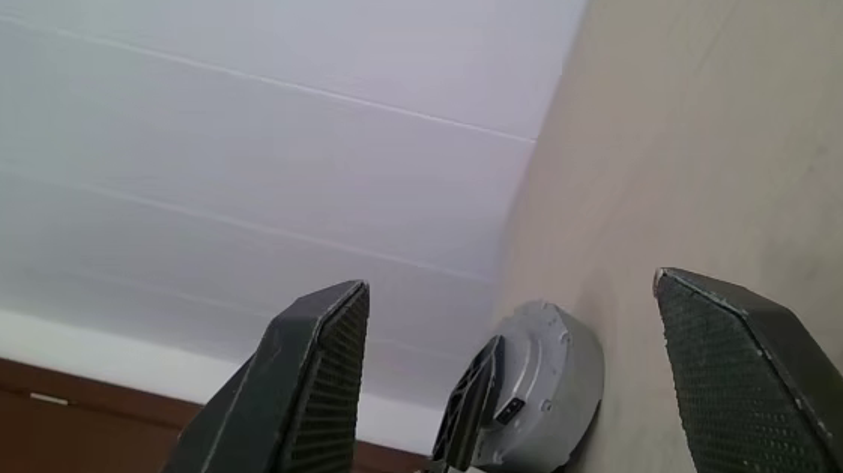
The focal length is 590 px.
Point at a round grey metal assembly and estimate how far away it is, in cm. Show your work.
Position in the image: (550, 385)
Opposite edges: (501, 383), (600, 400)
Size in pixels = √((600 − 501)² + (400 − 383)²) = 100 px
Real size ≈ 4.3 cm
Distance from the camera = focal length × real size / size in pixels = 590 × 4.3 / 100 = 25.4 cm
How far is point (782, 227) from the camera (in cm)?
14.7
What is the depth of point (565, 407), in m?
0.241
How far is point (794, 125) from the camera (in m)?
0.152
